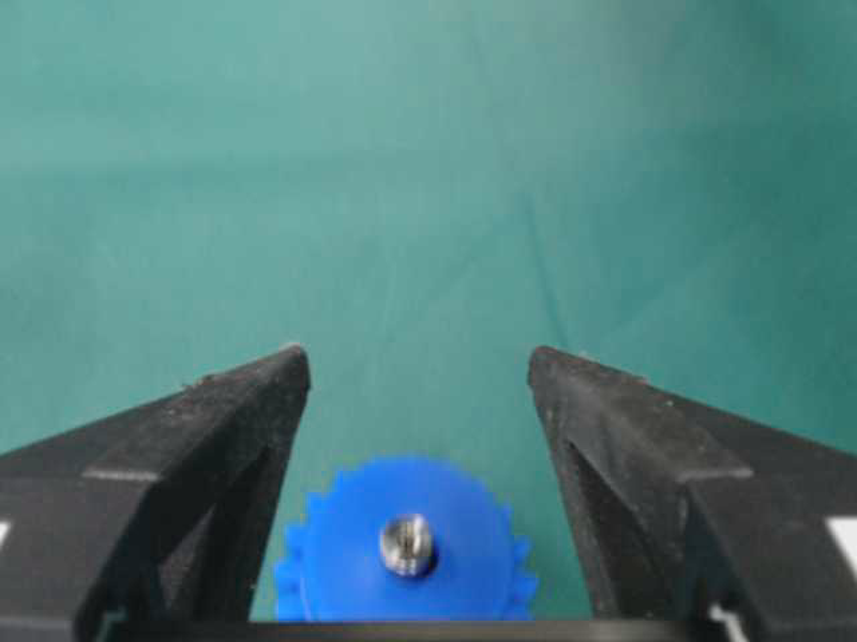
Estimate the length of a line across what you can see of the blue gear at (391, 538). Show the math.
Actual size ≈ 5.6 cm
Endpoints: (286, 540), (513, 537)
Size in pixels = √((513 − 286)² + (540 − 537)²) = 227 px
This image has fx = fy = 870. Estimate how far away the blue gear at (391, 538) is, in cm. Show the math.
Distance from the camera = focal length × actual size ÷ size in pixels = 870 × 5.6 ÷ 227 = 21.5 cm
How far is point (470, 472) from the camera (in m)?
0.265
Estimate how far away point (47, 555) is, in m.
0.071
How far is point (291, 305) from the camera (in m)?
0.294
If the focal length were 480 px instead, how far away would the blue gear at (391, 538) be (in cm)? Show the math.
Distance from the camera = focal length × actual size ÷ size in pixels = 480 × 5.6 ÷ 227 = 11.8 cm
